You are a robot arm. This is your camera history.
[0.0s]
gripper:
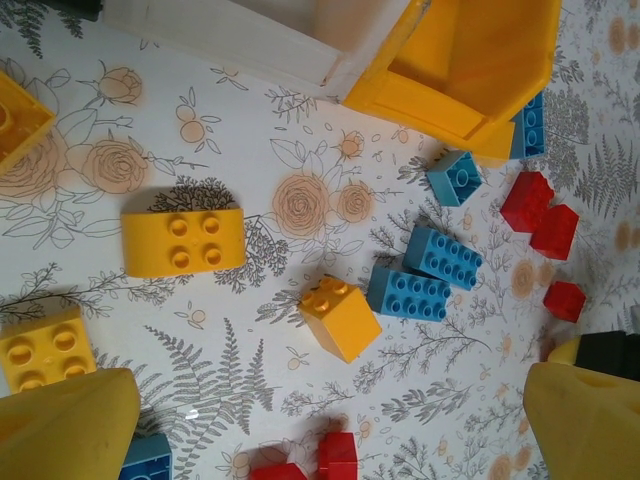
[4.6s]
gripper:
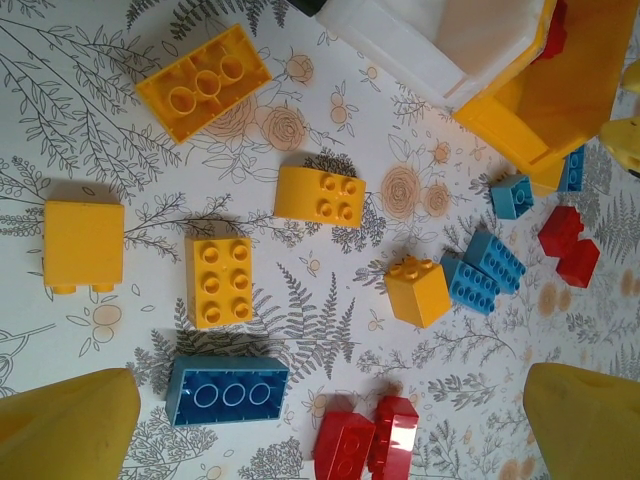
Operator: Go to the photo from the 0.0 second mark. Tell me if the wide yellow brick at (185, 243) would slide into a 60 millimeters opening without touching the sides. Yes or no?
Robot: Yes.
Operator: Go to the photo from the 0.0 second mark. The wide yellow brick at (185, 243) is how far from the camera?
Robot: 195 millimeters.
